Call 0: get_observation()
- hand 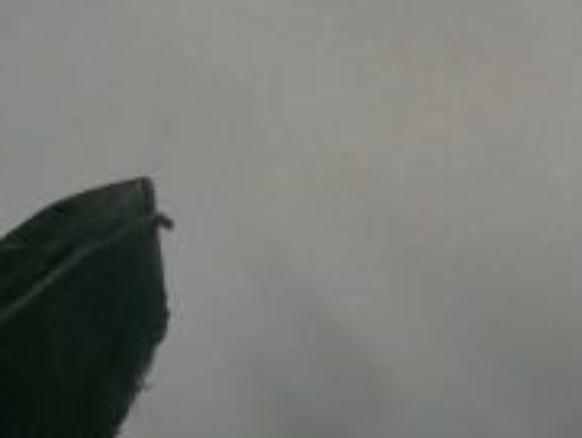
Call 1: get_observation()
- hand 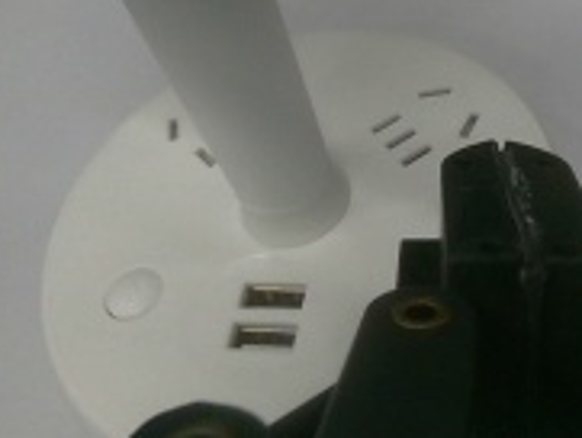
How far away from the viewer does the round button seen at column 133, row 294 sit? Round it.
15 centimeters.
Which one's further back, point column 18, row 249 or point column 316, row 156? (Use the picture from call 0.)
Point column 316, row 156.
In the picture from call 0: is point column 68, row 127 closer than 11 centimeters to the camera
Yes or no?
No.
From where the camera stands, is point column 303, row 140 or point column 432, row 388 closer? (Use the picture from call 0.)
Point column 432, row 388.
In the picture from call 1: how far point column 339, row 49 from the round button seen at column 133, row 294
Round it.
8 centimeters.
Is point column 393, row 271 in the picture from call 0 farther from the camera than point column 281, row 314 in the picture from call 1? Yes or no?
Yes.
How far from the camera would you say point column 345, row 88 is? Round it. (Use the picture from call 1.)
17 centimeters.
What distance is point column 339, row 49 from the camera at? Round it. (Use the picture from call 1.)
18 centimeters.
